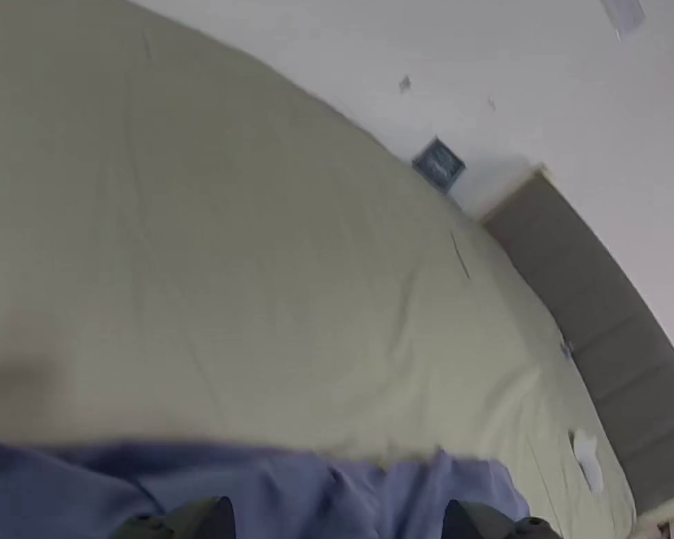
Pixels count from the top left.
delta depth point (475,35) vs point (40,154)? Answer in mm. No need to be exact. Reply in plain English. Looks like 755 mm.
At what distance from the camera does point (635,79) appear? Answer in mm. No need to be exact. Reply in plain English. About 1136 mm from the camera.
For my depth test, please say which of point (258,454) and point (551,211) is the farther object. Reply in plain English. The farther one is point (551,211).
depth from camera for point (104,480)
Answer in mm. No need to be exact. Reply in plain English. 140 mm.
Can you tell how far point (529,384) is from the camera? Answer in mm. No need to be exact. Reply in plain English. Estimated at 667 mm.
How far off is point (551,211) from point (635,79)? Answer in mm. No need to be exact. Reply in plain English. 706 mm or so.
